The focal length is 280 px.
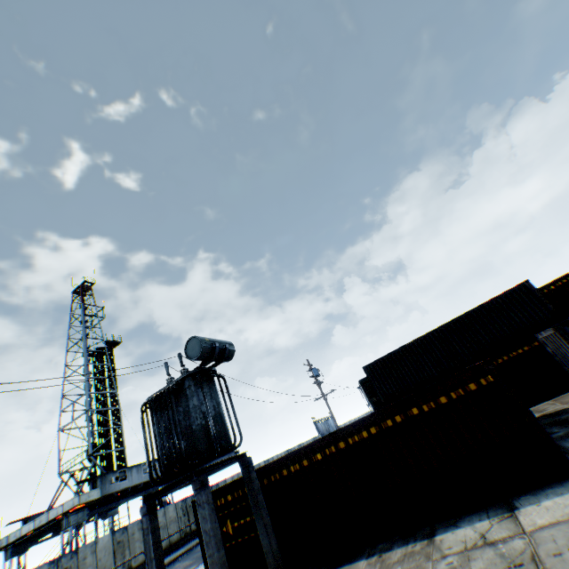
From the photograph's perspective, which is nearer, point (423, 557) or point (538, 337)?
point (423, 557)

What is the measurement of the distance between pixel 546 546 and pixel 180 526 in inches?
1223

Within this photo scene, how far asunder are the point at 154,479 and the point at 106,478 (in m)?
25.4

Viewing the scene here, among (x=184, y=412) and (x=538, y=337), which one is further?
(x=538, y=337)

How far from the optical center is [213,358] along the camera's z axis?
969 centimetres

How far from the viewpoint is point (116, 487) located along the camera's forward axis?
2697cm

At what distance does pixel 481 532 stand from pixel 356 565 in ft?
10.9

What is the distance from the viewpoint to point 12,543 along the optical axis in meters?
26.9

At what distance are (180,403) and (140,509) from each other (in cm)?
298

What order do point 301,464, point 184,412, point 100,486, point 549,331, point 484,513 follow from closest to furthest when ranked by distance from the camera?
point 484,513 < point 184,412 < point 301,464 < point 549,331 < point 100,486

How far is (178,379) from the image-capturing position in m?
9.64

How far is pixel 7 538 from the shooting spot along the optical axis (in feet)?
89.8

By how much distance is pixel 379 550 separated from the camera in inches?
305

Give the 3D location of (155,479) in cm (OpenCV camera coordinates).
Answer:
(-390, 588, 857)

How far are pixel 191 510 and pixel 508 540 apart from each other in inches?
1230

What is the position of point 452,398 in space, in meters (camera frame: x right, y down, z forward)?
(4.98, 3.39, 8.45)

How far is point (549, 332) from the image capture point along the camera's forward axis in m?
11.7

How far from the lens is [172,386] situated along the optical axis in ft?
30.3

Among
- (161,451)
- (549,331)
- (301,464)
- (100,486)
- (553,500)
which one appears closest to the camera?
(553,500)

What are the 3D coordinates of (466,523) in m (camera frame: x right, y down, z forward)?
(4.49, 5.90, 7.03)

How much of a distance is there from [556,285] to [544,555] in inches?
1043

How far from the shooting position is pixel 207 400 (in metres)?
9.31

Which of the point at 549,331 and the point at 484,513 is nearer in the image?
the point at 484,513
